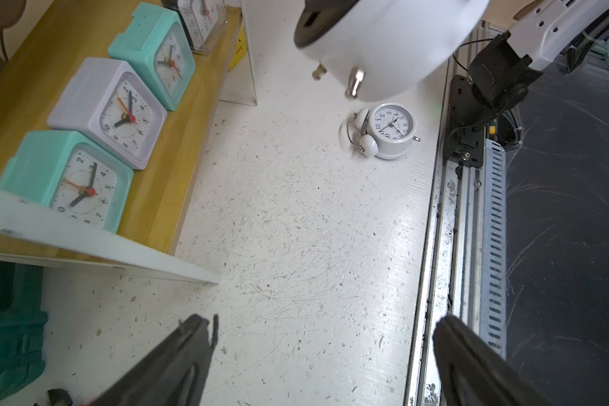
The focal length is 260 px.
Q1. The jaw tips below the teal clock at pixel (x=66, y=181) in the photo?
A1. Yes.

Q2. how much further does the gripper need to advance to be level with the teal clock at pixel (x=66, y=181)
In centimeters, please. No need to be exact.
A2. Estimated 8 centimeters.

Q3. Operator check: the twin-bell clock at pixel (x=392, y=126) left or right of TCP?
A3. Hmm, right.

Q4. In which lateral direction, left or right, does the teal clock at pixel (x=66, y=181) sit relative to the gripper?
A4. Left, I think.

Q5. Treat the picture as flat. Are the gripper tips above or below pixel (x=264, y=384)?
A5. In the picture, the gripper tips are above pixel (x=264, y=384).

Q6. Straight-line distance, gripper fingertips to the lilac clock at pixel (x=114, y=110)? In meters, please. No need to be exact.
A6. approx 0.20 meters

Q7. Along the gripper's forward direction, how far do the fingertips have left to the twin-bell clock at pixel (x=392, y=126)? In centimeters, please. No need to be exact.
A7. About 36 centimeters, forward only.

